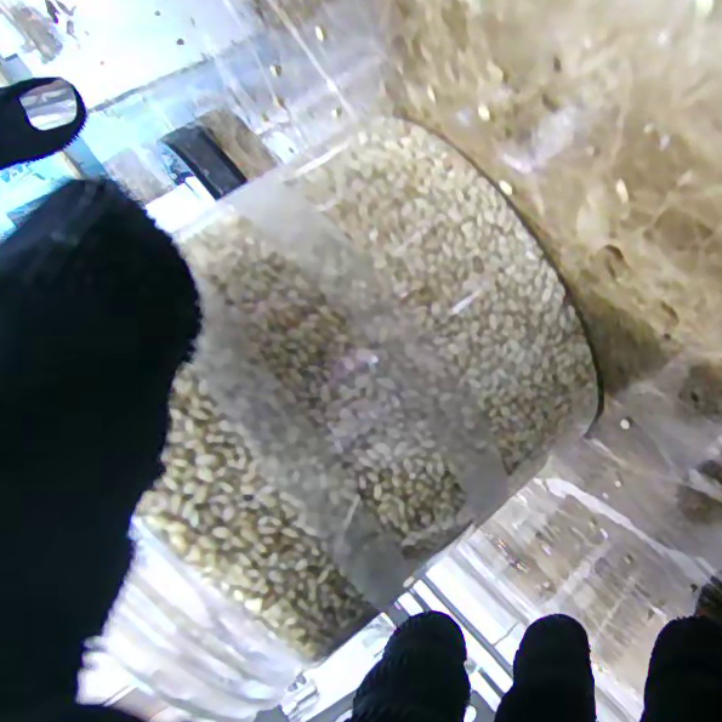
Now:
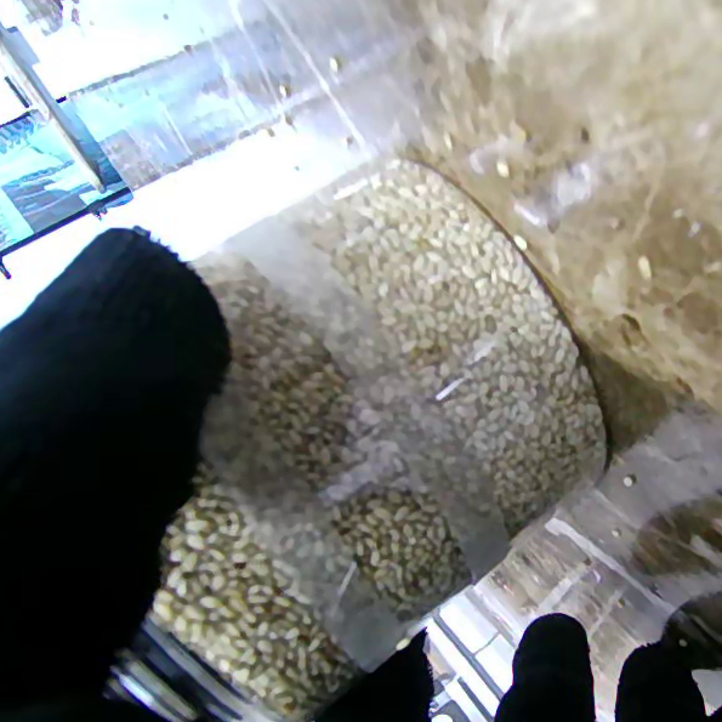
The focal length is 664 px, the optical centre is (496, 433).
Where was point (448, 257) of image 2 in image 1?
[434, 203]
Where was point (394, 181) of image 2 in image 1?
[380, 135]
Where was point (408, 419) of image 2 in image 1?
[403, 357]
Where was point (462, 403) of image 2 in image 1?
[455, 341]
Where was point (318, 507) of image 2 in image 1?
[320, 442]
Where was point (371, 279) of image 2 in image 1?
[362, 226]
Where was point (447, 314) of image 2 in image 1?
[436, 257]
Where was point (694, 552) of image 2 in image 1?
[693, 488]
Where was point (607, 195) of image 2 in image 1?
[581, 123]
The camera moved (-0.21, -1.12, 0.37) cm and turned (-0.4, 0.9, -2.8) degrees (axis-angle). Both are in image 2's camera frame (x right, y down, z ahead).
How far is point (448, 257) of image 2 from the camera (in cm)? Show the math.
In image 1: (434, 203)
Lens distortion: small
Without the rotation = (434, 203) rotated by (0.4, -0.9, 2.8) degrees = (435, 194)
Parallax in y = 194 - 257 = -63 px
Pixels from centre = 194 - 433 = -239 px
Depth = (focal length * move down - pixels from centre * move ahead) / parallax = (664 * (-1.12) - (-239) * 0.37) / (-63) = (-743.68 - (-88.43)) / (-63) = -655.25 / (-63) = 10.4 cm
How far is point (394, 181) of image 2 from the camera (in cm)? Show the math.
In image 1: (380, 135)
Lens distortion: small
Without the rotation = (380, 135) rotated by (0.4, -0.9, 2.8) degrees = (384, 123)
Parallax in y = 123 - 181 = -58 px
Pixels from centre = 123 - 433 = -310 px
Depth = (focal length * move down - pixels from centre * move ahead) / parallax = (664 * (-1.12) - (-310) * 0.37) / (-58) = (-743.68 - (-114.7)) / (-58) = -628.98 / (-58) = 10.8 cm
